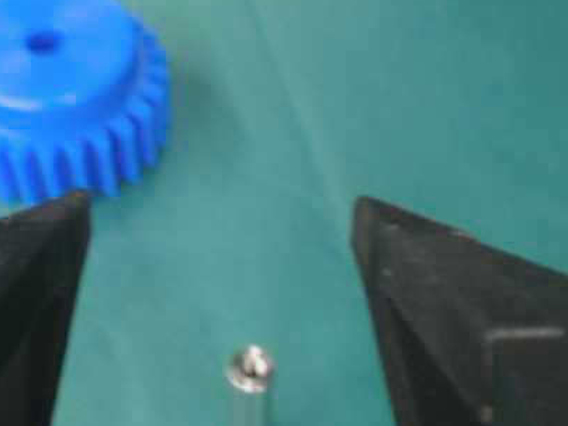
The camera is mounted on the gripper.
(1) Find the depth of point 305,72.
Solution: 0.351 m
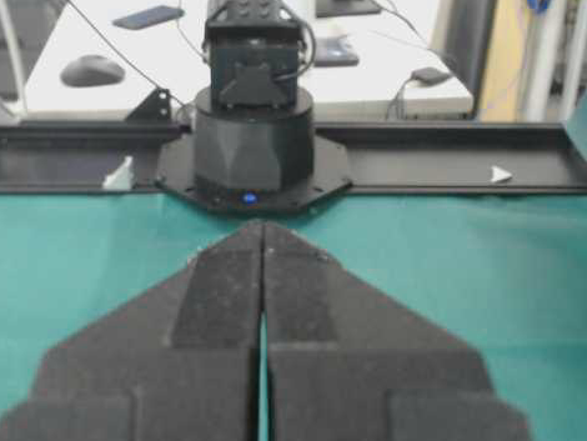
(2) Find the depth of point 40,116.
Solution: 1.021 m
